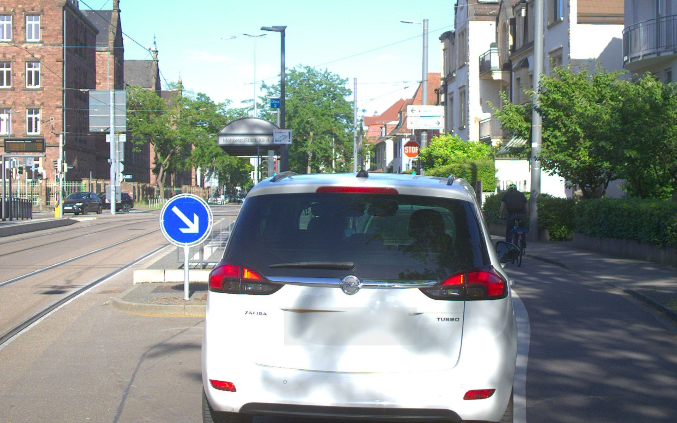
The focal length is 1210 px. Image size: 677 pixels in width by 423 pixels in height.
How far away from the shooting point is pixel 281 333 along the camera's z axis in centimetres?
646

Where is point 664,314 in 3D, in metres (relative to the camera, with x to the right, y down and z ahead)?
(4.31, 1.40, 15.87)

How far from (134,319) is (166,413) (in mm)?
6622

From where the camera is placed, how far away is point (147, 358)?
36.0 feet

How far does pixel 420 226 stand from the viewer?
21.2 feet

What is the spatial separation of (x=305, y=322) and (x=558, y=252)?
77.5ft

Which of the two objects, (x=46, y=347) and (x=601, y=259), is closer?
(x=46, y=347)

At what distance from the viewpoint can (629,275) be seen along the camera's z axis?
22.4 m

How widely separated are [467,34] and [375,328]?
216 feet

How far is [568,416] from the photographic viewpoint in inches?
335

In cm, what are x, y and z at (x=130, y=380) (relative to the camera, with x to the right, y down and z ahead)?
(-165, 138, 966)

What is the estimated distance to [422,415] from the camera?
6303 mm

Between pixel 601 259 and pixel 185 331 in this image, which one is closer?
pixel 185 331

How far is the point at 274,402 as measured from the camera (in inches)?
250

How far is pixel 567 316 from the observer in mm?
15313

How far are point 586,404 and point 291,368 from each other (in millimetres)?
3400

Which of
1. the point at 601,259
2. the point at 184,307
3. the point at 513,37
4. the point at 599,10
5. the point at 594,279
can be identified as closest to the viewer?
the point at 184,307

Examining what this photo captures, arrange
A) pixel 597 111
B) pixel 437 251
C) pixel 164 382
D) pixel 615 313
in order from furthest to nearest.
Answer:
pixel 597 111
pixel 615 313
pixel 164 382
pixel 437 251

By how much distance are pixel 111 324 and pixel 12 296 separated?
422 cm

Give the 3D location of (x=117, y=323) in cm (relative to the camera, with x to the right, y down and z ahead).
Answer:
(-259, 137, 1435)

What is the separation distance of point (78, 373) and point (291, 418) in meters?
4.15

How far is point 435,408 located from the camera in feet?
20.6

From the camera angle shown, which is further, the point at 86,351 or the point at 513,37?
the point at 513,37
